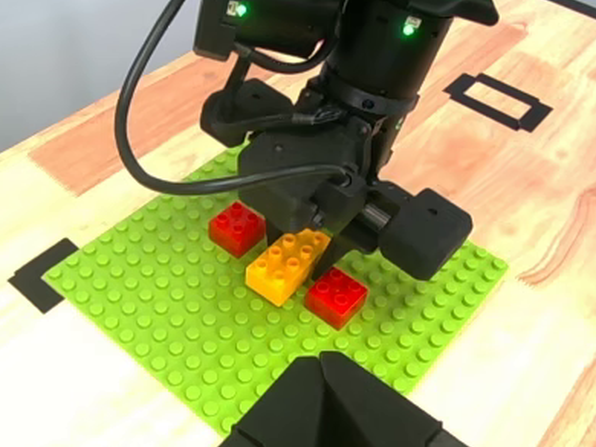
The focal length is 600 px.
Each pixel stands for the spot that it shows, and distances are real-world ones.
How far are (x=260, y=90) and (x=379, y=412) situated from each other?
356mm

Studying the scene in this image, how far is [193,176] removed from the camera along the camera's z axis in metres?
0.52

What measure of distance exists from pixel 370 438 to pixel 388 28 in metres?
0.28

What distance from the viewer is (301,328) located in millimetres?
418

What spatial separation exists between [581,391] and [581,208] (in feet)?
0.62

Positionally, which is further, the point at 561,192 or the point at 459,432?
the point at 561,192

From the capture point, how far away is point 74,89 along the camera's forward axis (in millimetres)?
1194

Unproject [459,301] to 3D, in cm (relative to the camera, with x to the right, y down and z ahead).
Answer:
(11.8, 5.8, 44.6)

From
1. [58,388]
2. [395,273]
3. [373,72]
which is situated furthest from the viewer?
[395,273]

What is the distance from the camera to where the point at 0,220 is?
1.515ft

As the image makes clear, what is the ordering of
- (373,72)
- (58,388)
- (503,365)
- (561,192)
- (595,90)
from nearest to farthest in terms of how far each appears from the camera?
(373,72) < (58,388) < (503,365) < (561,192) < (595,90)

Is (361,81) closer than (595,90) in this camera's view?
Yes

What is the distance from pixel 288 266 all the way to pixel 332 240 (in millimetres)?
38

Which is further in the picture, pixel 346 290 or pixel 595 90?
pixel 595 90

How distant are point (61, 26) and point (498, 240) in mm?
924

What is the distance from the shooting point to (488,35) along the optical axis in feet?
2.42

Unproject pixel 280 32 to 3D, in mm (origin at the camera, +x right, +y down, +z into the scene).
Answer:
(-9, -97, 316)

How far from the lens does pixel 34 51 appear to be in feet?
3.54

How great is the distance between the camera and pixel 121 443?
13.71 inches

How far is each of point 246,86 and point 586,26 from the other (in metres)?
0.55

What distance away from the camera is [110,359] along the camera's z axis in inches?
15.24

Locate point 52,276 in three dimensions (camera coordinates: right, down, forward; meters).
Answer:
(-0.179, 0.039, 0.426)

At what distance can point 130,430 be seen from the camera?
13.94 inches
